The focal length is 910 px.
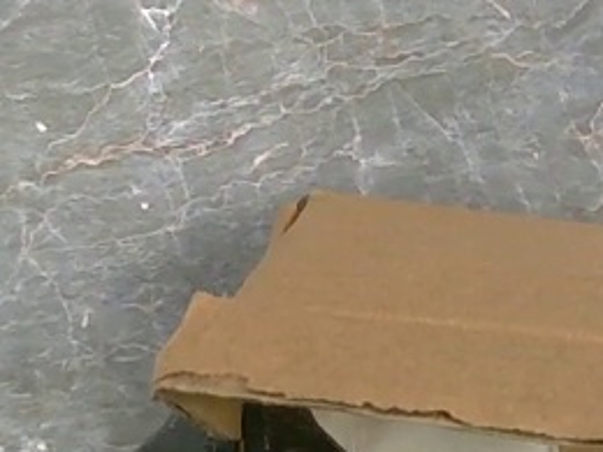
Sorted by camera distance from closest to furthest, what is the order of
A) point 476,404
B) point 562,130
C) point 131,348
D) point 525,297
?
1. point 476,404
2. point 525,297
3. point 131,348
4. point 562,130

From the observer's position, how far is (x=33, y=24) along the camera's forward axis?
0.21 m

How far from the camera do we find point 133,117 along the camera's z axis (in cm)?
20.8

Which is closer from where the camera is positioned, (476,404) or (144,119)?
(476,404)

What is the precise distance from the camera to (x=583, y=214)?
0.746ft

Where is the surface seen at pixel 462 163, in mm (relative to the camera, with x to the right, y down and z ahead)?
(39, -15, 223)

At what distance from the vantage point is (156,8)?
0.22 m

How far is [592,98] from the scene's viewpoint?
0.778ft

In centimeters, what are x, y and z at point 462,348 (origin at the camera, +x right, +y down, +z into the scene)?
(1.8, 1.4, 10.1)

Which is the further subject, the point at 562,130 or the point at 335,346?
the point at 562,130

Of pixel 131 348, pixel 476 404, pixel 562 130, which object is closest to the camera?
pixel 476 404

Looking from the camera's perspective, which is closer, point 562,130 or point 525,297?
point 525,297

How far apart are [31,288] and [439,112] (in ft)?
0.35

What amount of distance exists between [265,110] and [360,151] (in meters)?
0.03

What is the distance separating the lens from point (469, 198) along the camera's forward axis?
8.72 inches

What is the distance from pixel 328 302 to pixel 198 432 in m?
0.02

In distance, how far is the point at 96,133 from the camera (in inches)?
8.08

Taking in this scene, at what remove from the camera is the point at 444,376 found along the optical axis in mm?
95

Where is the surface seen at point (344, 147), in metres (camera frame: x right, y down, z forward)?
(0.010, -0.019, 0.218)

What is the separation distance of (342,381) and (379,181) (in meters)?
0.13

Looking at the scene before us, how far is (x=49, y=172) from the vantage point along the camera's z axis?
0.656ft

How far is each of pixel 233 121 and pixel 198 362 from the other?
0.12 m

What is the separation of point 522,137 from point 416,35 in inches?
1.44
